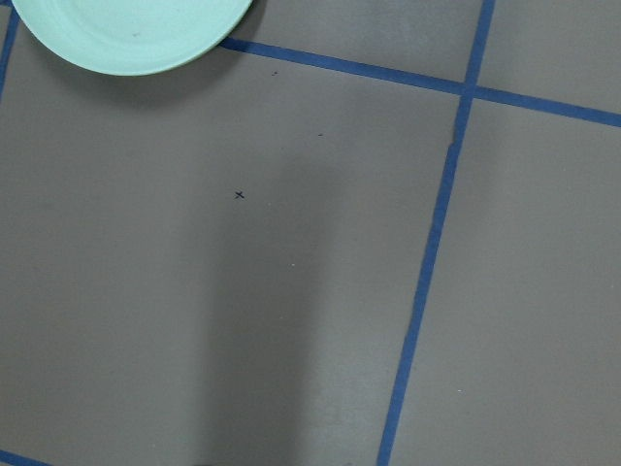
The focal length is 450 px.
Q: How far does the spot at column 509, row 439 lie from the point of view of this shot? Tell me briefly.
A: In camera coordinates, the spot at column 509, row 439 has a depth of 362 millimetres.
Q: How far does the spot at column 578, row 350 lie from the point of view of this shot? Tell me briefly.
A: In camera coordinates, the spot at column 578, row 350 has a depth of 358 millimetres.
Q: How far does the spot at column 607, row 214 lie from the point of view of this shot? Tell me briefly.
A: In camera coordinates, the spot at column 607, row 214 has a depth of 356 millimetres.
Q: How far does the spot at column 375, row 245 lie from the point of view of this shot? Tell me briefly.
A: In camera coordinates, the spot at column 375, row 245 has a depth of 372 millimetres.
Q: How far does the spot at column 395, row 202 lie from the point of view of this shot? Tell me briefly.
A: In camera coordinates, the spot at column 395, row 202 has a depth of 371 millimetres.
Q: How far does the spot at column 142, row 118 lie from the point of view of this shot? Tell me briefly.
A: In camera coordinates, the spot at column 142, row 118 has a depth of 390 millimetres.
